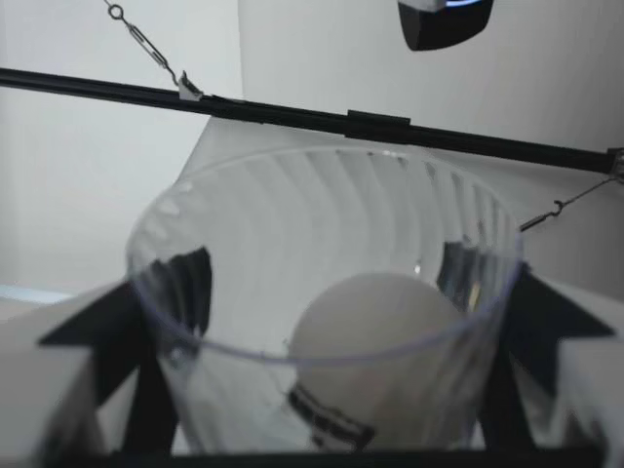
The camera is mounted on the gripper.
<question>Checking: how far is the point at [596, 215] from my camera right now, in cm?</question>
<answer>about 74.4 cm</answer>
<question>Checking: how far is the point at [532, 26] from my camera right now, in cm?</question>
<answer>about 72.0 cm</answer>
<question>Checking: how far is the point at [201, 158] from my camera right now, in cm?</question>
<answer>about 73.4 cm</answer>
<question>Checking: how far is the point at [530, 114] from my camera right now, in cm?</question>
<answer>about 78.8 cm</answer>
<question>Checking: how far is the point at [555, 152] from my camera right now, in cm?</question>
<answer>about 79.9 cm</answer>
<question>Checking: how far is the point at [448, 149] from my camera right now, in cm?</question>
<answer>about 80.0 cm</answer>
